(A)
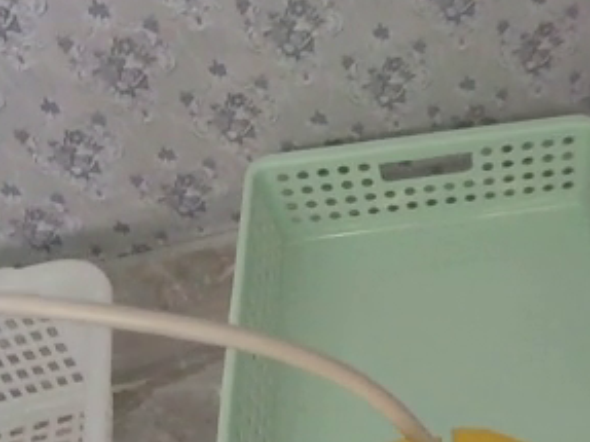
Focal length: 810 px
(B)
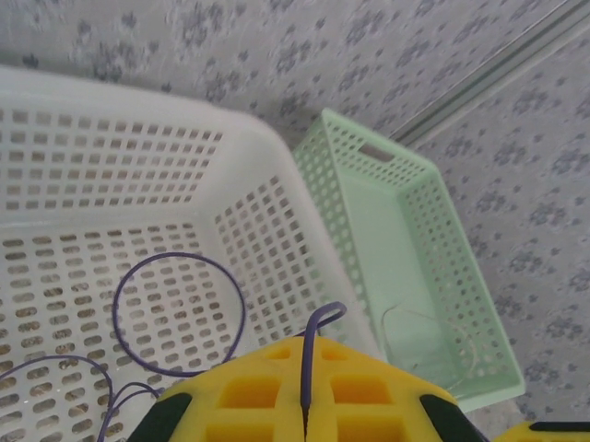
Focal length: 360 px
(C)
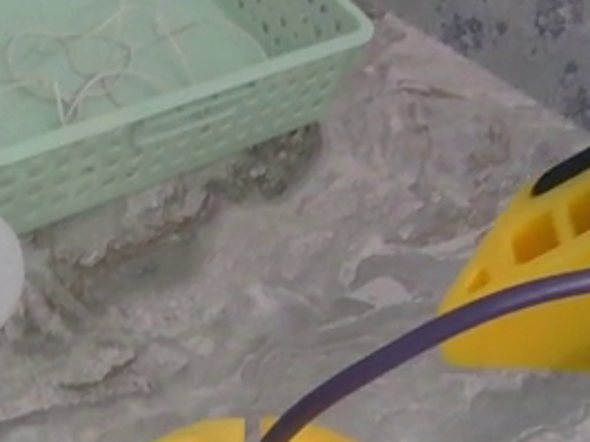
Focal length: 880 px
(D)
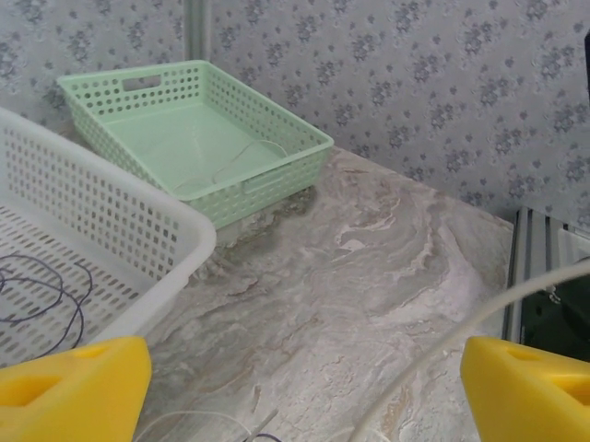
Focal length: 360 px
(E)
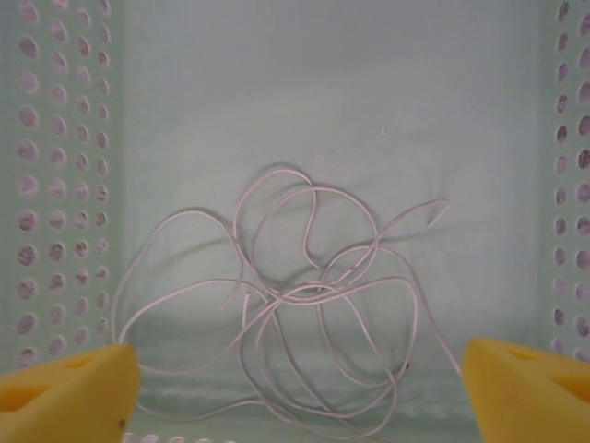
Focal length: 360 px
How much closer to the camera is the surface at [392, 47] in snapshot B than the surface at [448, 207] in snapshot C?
9.2 centimeters
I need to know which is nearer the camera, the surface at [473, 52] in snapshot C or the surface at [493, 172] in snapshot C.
the surface at [493, 172] in snapshot C
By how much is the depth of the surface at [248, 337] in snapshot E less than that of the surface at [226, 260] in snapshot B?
11.4 centimeters
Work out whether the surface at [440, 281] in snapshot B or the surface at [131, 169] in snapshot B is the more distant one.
the surface at [440, 281] in snapshot B
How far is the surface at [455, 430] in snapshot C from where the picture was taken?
about 45.2 centimeters
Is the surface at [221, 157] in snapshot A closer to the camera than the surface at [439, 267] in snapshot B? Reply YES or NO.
NO
